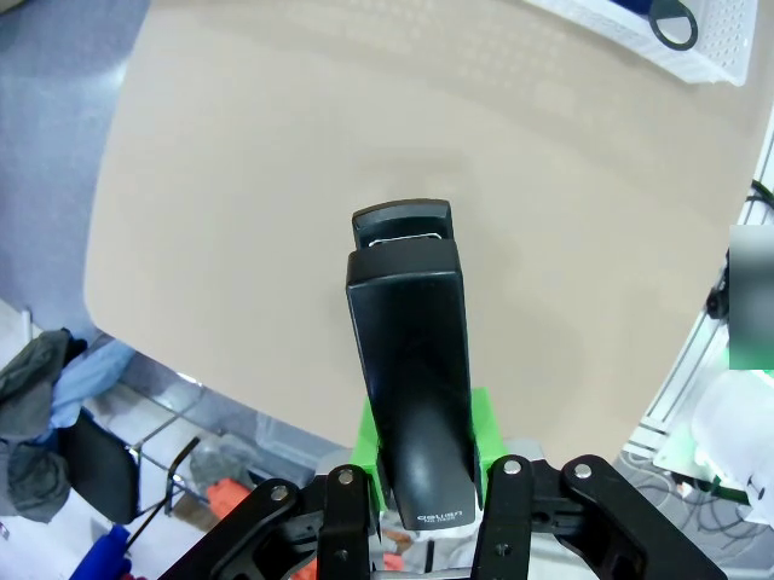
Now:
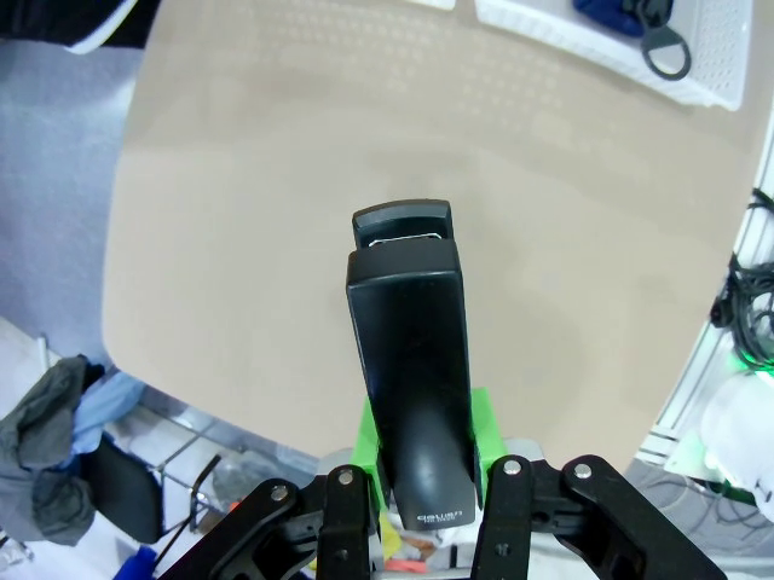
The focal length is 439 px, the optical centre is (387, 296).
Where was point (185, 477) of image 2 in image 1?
[162, 458]
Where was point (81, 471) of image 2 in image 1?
[58, 447]
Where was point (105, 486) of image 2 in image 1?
[82, 463]
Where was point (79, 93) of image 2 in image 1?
[79, 65]
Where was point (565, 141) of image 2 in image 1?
[568, 110]
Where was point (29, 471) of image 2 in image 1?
[6, 444]
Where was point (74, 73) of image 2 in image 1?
[76, 45]
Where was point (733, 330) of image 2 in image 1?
[728, 323]
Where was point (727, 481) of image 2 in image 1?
[717, 478]
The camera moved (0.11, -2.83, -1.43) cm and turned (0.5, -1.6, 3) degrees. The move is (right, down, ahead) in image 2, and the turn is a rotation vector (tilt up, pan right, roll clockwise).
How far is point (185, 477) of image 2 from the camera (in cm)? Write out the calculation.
Same point in image 1: (162, 458)
Lens distortion: too large to triangulate
Depth by eye ≈ 167.2 cm
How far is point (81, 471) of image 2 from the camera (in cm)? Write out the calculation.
Same point in image 1: (58, 447)
Lens distortion: too large to triangulate
Depth by eye ≈ 130.1 cm
